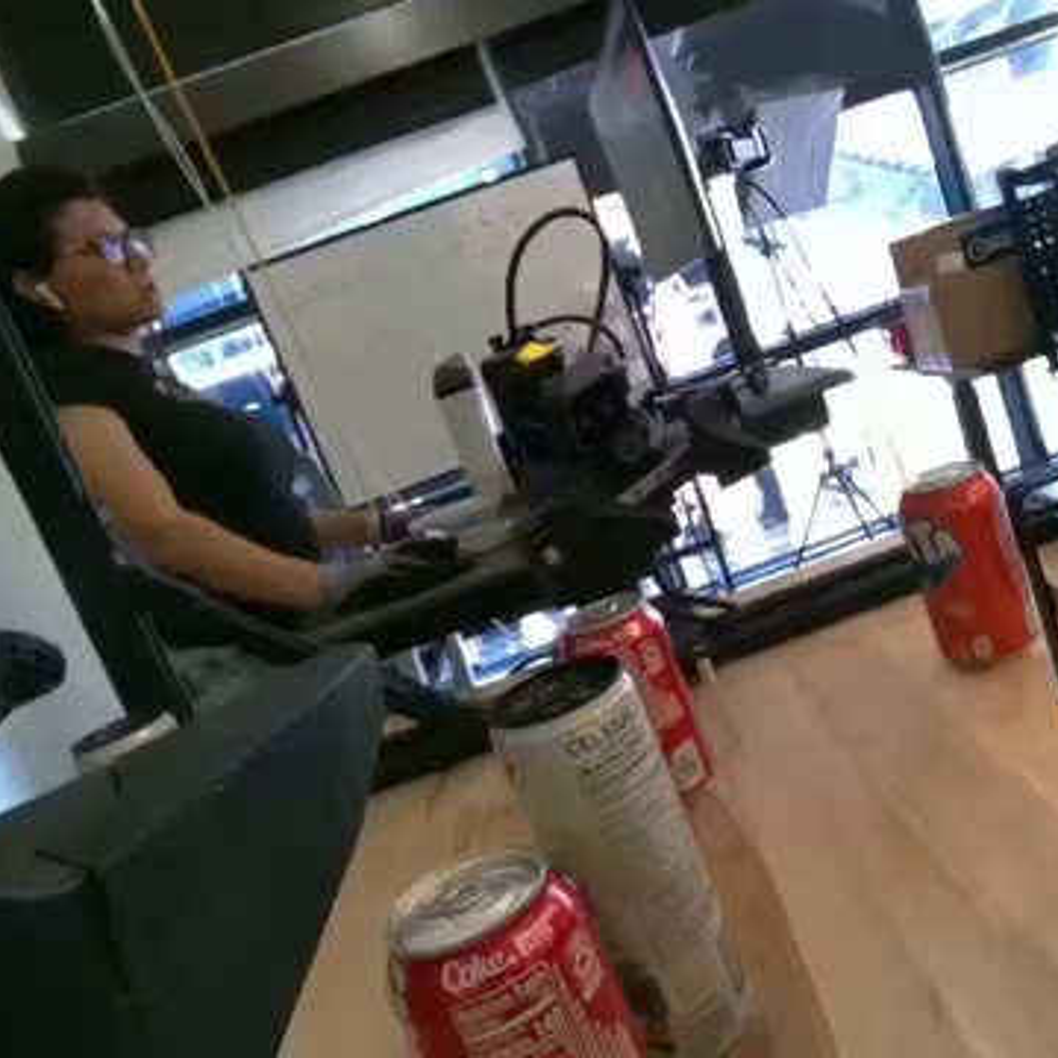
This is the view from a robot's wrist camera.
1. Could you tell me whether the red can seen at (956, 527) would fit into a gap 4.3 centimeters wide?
no
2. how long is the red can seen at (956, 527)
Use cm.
12.6 centimeters
